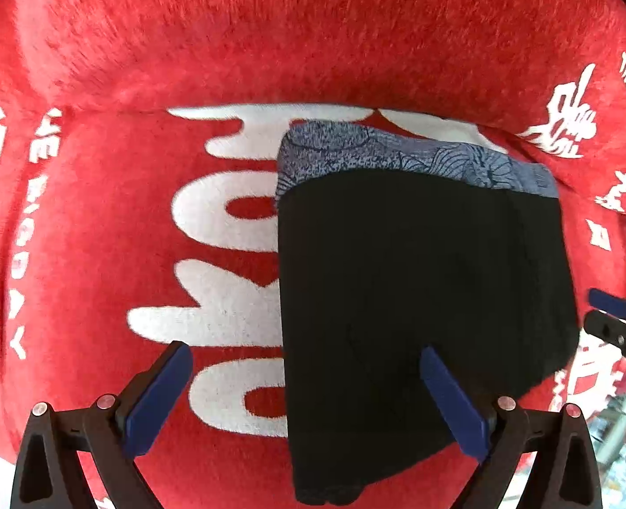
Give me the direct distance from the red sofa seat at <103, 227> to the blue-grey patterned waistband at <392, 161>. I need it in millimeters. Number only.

217

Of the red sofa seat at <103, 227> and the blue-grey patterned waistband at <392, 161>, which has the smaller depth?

blue-grey patterned waistband

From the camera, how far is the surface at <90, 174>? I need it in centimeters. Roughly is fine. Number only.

18

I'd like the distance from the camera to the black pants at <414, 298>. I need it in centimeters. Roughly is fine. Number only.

13

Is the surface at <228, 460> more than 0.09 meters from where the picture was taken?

yes

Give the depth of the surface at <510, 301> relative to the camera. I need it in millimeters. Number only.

141

